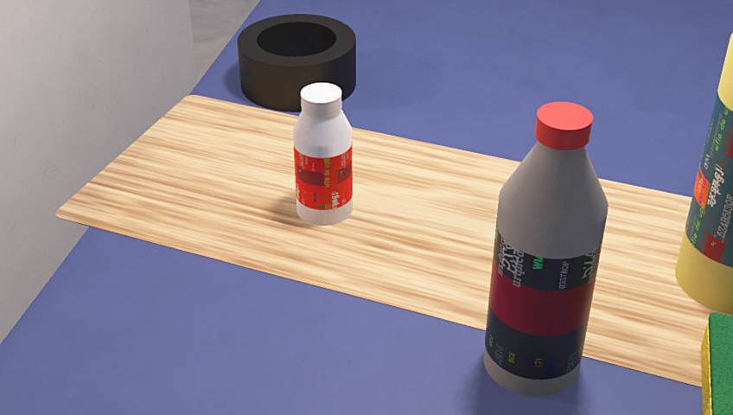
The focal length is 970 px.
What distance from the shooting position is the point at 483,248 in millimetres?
735

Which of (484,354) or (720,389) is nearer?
(720,389)

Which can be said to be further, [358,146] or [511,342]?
[358,146]

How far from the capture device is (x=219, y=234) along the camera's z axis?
74.9 cm

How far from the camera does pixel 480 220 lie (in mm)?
765

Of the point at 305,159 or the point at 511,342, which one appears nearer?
the point at 511,342

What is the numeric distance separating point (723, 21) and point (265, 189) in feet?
1.90

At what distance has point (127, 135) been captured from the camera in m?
1.45

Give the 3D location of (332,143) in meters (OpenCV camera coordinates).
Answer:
(-0.025, -0.047, 0.717)

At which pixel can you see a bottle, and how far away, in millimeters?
(545, 258), 548 millimeters

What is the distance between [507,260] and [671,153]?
34.4 centimetres

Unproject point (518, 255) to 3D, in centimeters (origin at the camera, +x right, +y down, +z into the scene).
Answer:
(8.7, 2.8, 55.6)

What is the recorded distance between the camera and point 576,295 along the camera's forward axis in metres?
0.57

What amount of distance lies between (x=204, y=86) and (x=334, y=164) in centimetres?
27.0

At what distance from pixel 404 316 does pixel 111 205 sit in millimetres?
268

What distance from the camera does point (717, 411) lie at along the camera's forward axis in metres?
0.56

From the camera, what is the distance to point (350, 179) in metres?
0.75

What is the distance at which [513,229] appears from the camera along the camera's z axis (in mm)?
550
